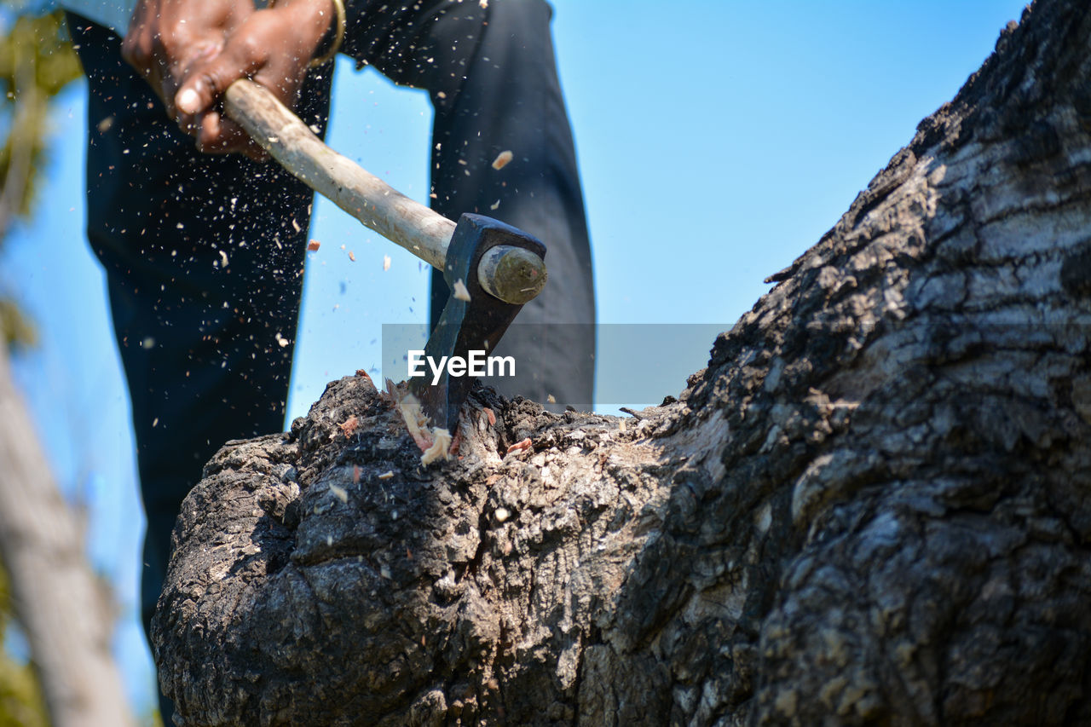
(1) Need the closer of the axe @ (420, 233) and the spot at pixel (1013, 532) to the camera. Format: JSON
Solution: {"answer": "spot at pixel (1013, 532)"}
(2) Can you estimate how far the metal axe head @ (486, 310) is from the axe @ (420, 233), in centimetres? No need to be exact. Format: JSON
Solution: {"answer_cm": 8}
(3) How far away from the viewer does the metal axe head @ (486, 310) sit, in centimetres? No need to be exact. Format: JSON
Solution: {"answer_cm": 60}
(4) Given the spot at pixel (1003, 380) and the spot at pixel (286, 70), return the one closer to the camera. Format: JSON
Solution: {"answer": "spot at pixel (1003, 380)"}
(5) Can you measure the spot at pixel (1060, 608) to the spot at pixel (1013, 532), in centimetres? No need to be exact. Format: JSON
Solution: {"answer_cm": 4}
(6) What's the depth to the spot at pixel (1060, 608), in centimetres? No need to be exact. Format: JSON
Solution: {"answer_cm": 38}
